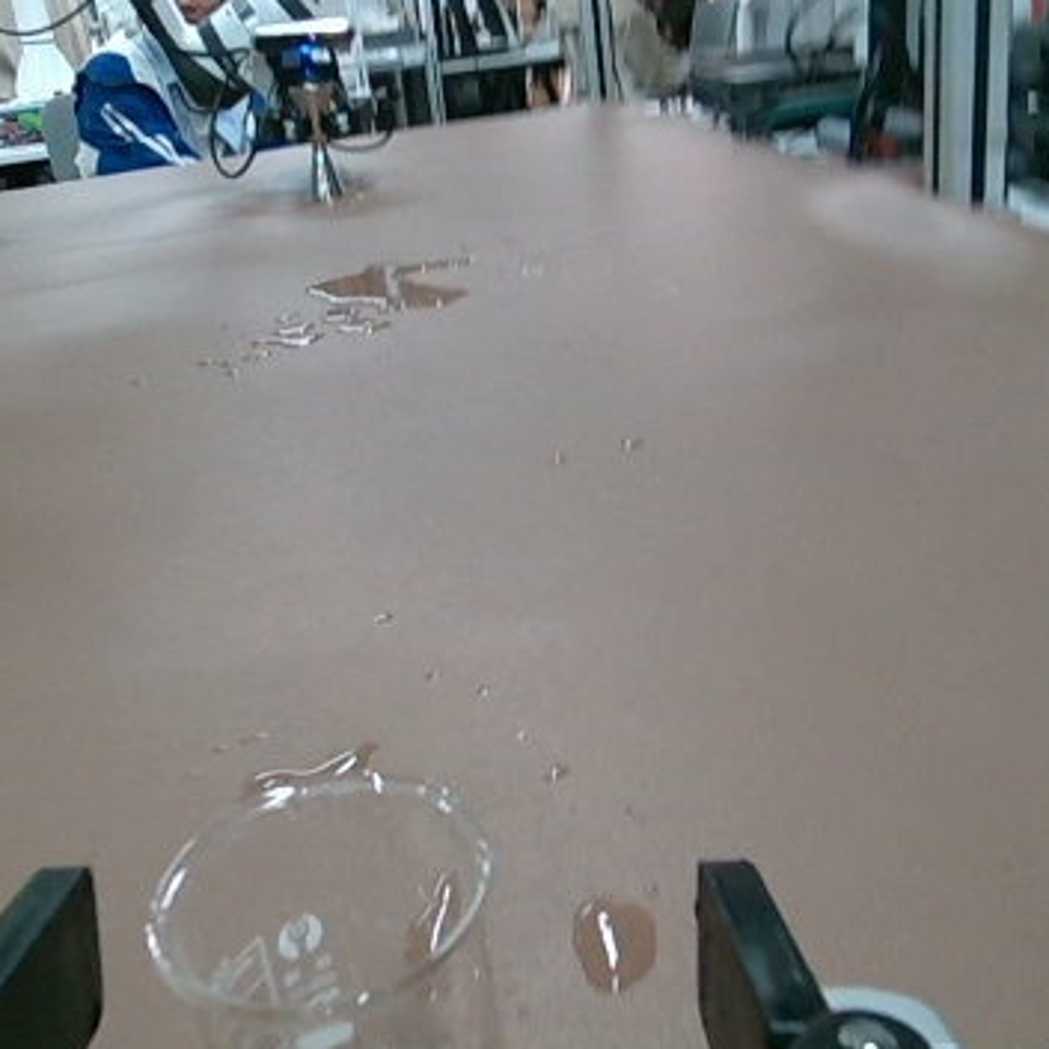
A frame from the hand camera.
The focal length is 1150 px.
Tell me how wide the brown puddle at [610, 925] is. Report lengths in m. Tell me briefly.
Width-wise, the brown puddle at [610, 925] comes in at 0.016 m.

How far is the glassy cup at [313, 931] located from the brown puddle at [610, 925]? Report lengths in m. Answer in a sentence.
Measured in 3D, the distance from the glassy cup at [313, 931] to the brown puddle at [610, 925] is 0.062 m.

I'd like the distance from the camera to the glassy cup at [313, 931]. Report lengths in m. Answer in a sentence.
From the viewpoint of this photo, the glassy cup at [313, 931] is 0.242 m away.

